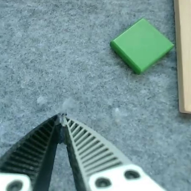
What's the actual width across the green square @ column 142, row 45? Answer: 0.036 m
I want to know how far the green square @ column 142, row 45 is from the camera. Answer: 0.147 m
